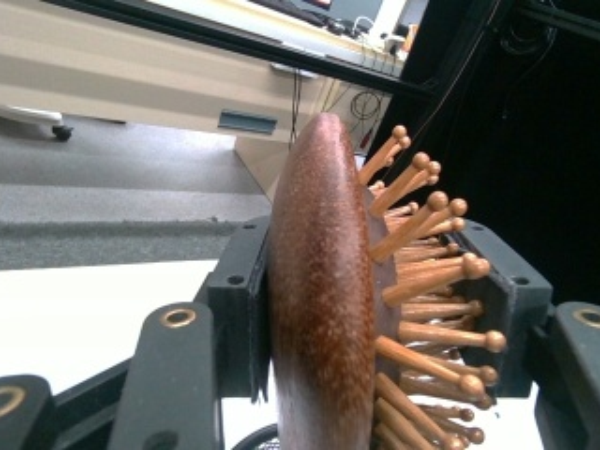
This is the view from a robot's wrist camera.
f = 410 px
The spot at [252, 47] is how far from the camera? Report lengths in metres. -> 0.95 m
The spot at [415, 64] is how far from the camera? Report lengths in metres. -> 1.26 m
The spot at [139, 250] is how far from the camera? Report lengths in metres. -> 1.31 m
